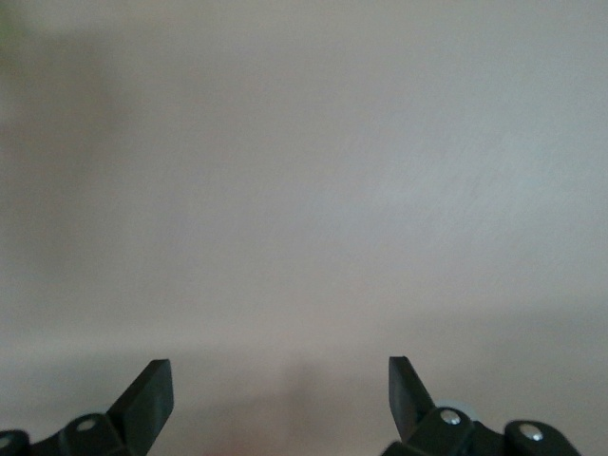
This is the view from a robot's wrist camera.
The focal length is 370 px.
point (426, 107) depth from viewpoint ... 27.3 centimeters
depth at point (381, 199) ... 26.6 centimeters
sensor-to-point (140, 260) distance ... 26.2 centimeters
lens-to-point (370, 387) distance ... 25.1 centimeters
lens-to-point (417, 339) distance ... 25.5 centimeters
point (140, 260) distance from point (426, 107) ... 23.7 centimeters
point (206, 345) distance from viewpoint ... 25.5 centimeters
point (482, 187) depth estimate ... 26.7 centimeters
